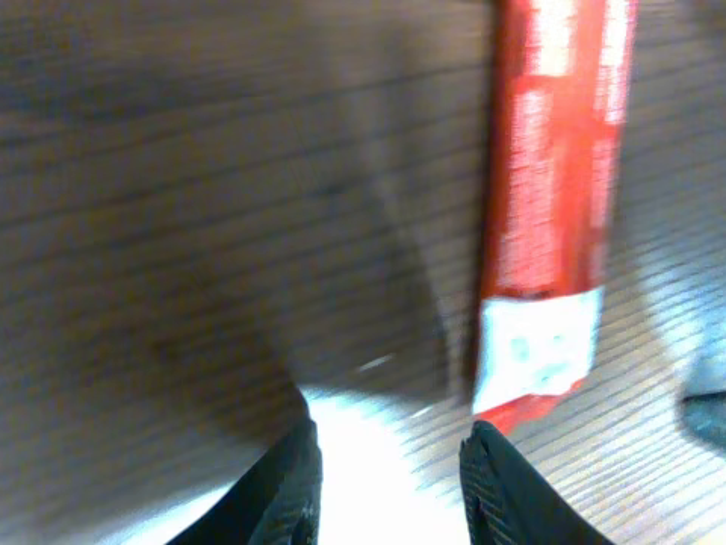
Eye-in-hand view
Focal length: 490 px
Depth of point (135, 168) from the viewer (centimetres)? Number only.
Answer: 7.3
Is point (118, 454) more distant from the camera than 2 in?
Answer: yes
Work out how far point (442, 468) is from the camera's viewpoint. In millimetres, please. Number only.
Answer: 112
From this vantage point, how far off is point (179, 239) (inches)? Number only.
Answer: 3.1
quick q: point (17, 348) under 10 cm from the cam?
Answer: yes
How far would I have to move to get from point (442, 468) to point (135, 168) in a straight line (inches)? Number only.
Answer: 3.5
